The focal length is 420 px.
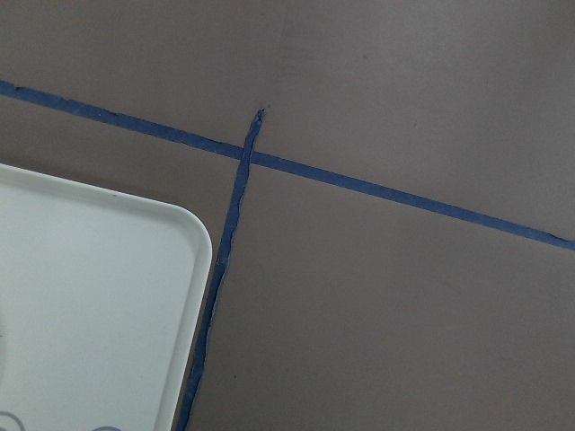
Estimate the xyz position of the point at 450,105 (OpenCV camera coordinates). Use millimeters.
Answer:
(144, -100, 370)

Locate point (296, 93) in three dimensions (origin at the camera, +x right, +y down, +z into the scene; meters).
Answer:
(0.007, -0.100, 0.336)

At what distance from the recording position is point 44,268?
281mm

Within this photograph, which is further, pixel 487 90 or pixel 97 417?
pixel 487 90

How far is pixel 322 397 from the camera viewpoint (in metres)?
0.321

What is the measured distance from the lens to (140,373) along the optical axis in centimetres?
28.9

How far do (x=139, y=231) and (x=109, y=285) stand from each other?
0.042 metres

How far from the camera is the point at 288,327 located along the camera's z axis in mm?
319

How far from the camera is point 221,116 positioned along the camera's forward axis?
0.321 metres

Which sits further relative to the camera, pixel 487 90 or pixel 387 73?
pixel 487 90

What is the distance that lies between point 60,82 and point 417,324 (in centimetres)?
32.9

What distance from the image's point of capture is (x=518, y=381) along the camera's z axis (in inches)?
14.27

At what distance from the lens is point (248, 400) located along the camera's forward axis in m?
0.307

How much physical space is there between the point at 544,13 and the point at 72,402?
20.73 inches

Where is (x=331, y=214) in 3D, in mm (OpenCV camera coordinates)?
(35, -3, 335)

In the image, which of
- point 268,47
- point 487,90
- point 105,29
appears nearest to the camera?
point 105,29

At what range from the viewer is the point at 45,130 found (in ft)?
0.953

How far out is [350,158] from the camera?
34.3 cm

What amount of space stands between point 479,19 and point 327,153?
0.202 metres

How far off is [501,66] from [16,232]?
1.386 ft

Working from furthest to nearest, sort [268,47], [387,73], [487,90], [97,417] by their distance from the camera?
[487,90]
[387,73]
[268,47]
[97,417]

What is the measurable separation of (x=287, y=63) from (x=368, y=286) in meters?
0.192
